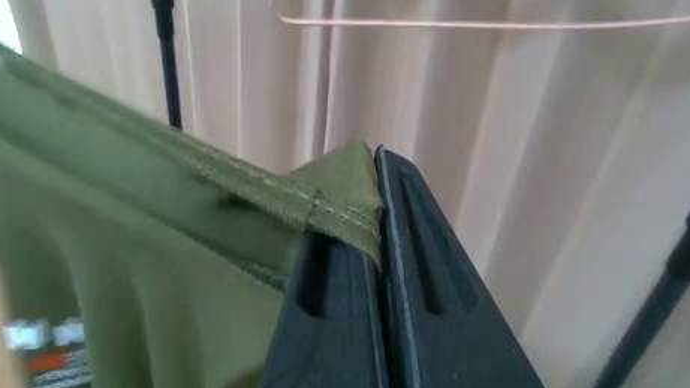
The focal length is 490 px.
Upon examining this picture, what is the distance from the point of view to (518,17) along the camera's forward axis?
0.667m

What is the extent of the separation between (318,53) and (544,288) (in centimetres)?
58.5

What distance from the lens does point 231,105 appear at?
1041 mm

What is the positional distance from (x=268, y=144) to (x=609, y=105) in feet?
2.091

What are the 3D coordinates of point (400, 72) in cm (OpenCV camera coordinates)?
(9.0, -19.7, 79.0)

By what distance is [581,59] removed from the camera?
25.58 inches

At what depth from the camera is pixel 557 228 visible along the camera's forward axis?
801 millimetres

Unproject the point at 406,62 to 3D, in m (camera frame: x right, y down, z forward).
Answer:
(0.098, -0.210, 0.773)

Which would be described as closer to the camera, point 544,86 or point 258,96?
point 544,86

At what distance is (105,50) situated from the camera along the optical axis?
115.8 cm

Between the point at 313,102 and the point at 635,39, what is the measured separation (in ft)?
1.735

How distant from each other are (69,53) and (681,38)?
4.295ft

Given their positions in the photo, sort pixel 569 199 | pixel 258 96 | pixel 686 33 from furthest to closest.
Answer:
pixel 258 96 → pixel 569 199 → pixel 686 33

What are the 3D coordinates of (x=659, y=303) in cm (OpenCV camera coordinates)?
(26.5, 9.2, 41.3)

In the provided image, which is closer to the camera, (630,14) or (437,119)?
(630,14)

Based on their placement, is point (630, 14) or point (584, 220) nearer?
point (630, 14)

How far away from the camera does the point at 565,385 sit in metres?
1.005

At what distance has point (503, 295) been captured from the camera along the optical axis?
3.080ft

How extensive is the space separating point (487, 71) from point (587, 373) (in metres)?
0.634

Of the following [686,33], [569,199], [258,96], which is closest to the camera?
[686,33]

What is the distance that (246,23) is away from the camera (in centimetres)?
85.9

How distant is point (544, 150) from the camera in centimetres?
74.4

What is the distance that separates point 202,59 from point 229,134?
17.4cm
